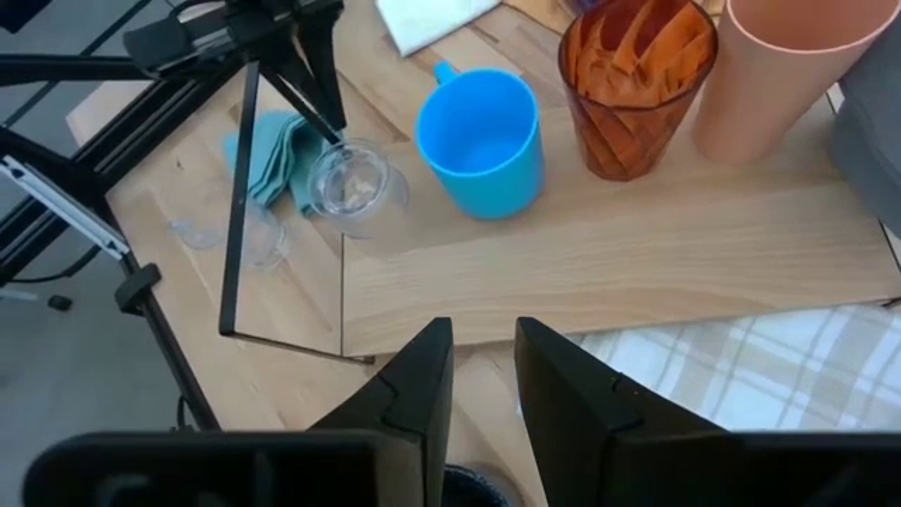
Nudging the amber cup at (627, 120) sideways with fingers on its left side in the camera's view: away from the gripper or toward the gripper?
away from the gripper
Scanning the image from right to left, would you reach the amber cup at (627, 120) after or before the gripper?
before
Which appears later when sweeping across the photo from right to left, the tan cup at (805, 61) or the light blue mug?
the light blue mug
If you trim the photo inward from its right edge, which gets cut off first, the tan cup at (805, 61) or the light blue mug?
the tan cup
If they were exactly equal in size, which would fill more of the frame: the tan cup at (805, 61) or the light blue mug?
the tan cup
